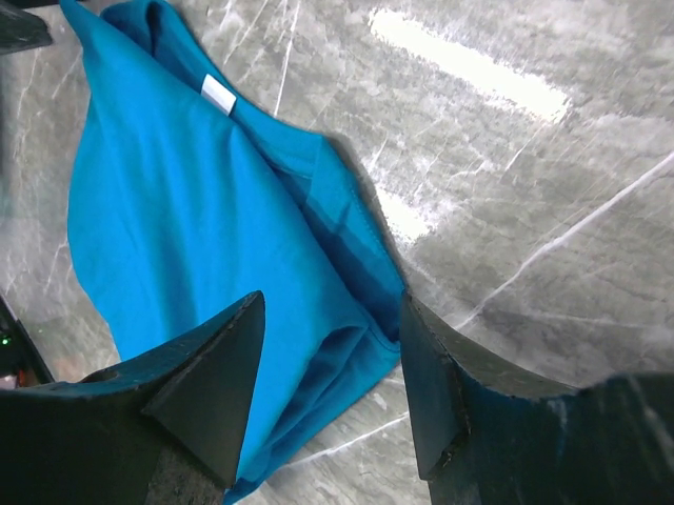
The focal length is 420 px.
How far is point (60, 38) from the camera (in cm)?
34.1
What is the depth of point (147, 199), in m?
0.249
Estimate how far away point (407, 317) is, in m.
0.129
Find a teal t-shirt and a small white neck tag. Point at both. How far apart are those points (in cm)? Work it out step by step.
Teal t-shirt: at (202, 207), depth: about 23.2 cm
Small white neck tag: at (214, 92), depth: about 22.7 cm
Difference in the image plane: about 6.4 cm
Depth difference = 23.2 - 22.7 = 0.5 cm
Straight-line distance = sqrt(difference in the image plane^2 + depth difference^2) = sqrt(6.4^2 + 0.5^2) = 6.4 cm
